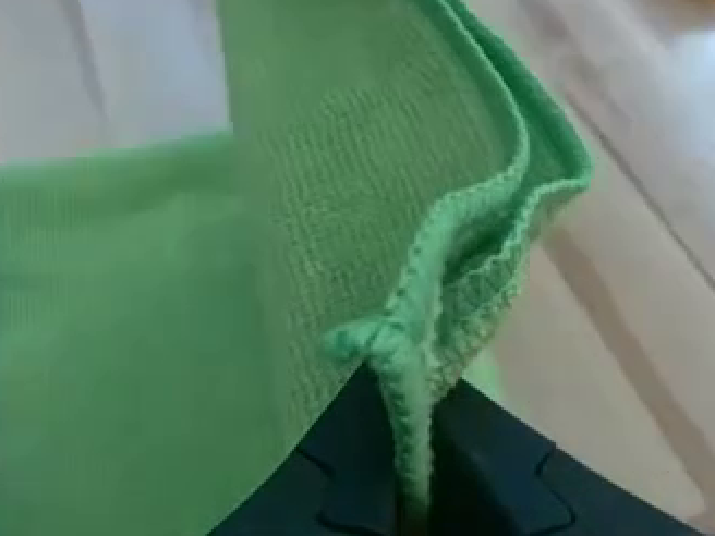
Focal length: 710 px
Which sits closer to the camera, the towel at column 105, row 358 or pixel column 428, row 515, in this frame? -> Pixel column 428, row 515
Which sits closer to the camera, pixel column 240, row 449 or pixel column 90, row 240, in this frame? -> Pixel column 240, row 449
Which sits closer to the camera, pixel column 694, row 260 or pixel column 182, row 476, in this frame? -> Pixel column 182, row 476
